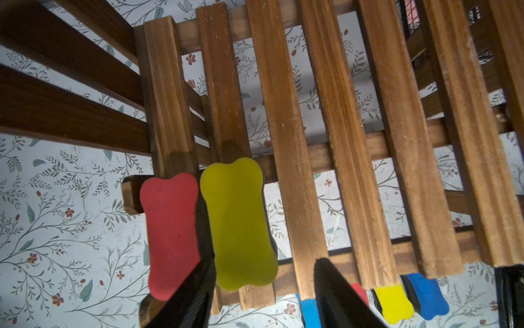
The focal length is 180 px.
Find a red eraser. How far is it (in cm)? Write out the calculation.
Position in the image: (168, 196)
Edge pixels: (148, 239), (196, 234)
Apparent span = sqrt((196 - 148)**2 + (239 - 234)**2) = 48 px
Actual span ~ 3.1 cm
Depth = focal length * actual span / apparent span = 180 * 3.1 / 48 = 11.6 cm
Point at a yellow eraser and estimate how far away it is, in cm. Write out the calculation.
Position in the image: (232, 183)
Edge pixels: (210, 229), (266, 219)
Apparent span = sqrt((266 - 210)**2 + (229 - 219)**2) = 57 px
Actual span ~ 3.4 cm
Depth = focal length * actual span / apparent span = 180 * 3.4 / 57 = 10.7 cm
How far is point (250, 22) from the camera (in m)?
0.133
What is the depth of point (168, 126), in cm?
13.4
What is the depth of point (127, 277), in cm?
28.1
